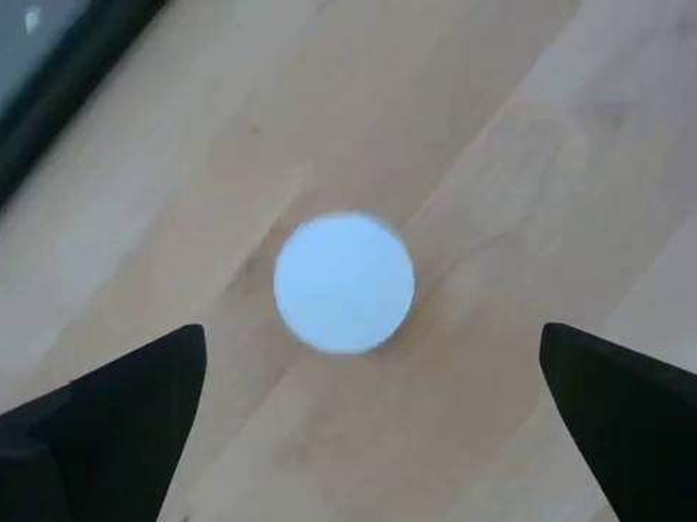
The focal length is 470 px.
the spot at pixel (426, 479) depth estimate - 8 in
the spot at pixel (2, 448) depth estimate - 2 in
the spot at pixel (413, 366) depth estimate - 8 in
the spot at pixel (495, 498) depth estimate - 8 in
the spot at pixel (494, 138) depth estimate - 8 in
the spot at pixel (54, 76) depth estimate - 8 in
